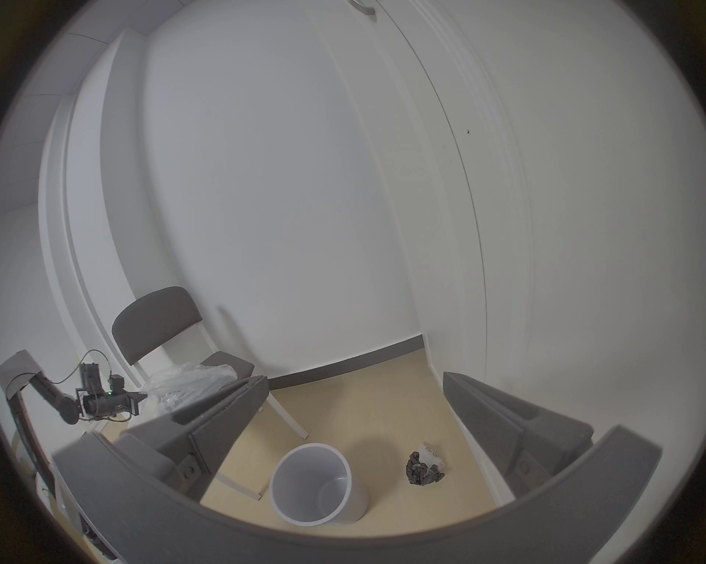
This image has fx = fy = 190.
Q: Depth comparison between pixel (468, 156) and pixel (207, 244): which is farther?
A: pixel (207, 244)
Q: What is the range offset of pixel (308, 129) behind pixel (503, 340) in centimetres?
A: approximately 42.9 centimetres
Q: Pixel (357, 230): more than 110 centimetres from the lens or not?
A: no
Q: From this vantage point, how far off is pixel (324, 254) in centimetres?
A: approximately 78.0 centimetres
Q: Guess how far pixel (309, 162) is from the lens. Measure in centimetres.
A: approximately 65.9 centimetres
